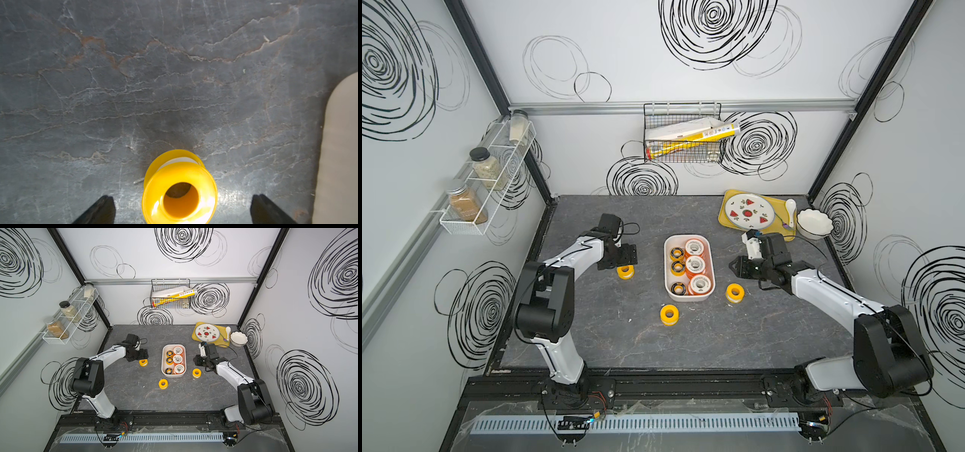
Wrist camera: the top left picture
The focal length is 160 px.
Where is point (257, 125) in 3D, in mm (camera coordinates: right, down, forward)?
(76, 13, 151)

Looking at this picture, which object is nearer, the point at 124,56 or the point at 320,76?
the point at 124,56

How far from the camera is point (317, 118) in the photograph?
0.532 ft

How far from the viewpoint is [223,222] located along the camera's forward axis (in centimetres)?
15.6

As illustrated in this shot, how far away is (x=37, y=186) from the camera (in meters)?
0.124

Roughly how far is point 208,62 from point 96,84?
93 millimetres

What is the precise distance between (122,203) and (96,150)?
4.8 cm

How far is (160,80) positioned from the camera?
5.15 inches

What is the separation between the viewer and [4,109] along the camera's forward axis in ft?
0.377

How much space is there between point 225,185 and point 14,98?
7.21 inches

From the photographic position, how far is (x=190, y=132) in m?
0.140

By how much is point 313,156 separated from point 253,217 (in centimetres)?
12.8

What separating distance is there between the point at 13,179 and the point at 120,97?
9.7 centimetres

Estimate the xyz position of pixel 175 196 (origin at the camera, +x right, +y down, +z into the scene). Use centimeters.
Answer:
(-0.3, 7.2, 14.3)

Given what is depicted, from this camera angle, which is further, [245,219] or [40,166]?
[245,219]

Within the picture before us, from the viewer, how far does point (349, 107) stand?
13.4 cm

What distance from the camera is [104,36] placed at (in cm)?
12.1

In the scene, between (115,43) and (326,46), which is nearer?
(115,43)

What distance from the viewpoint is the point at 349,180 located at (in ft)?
0.431

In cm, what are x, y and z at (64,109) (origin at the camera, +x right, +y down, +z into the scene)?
(-8.6, -0.1, 12.1)

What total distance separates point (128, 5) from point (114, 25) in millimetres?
18
